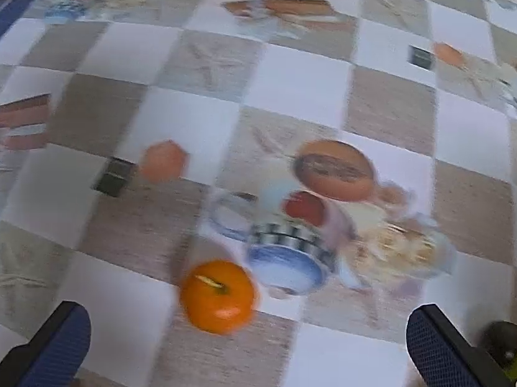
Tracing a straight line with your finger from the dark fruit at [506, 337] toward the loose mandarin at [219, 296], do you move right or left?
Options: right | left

left

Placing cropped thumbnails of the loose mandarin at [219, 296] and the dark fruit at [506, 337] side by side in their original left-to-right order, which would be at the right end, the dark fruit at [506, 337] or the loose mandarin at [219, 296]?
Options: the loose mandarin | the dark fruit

the dark fruit

